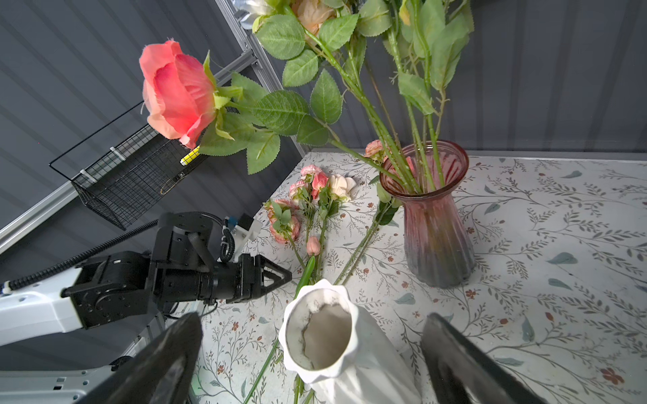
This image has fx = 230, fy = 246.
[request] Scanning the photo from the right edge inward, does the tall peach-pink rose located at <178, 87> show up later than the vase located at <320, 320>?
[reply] Yes.
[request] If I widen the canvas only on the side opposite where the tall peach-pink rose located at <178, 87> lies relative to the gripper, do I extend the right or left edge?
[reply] Right.
